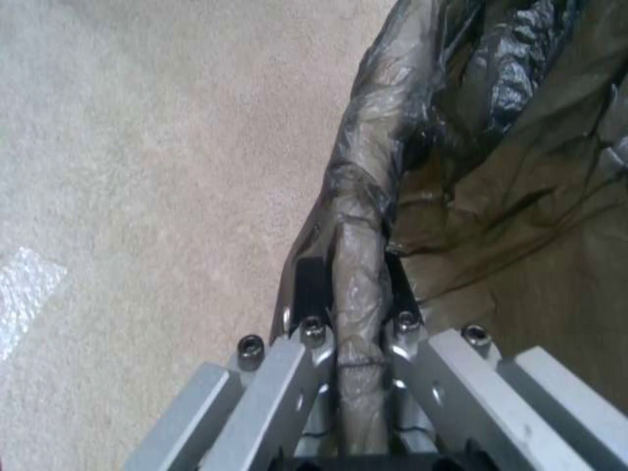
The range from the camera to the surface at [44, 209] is 32 cm.
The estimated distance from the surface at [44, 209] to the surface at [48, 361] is 12 cm.
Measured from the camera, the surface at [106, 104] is 37 cm away.
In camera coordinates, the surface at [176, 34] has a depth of 42 cm.
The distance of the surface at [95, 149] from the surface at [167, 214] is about 10 cm.
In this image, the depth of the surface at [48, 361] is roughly 29 cm.
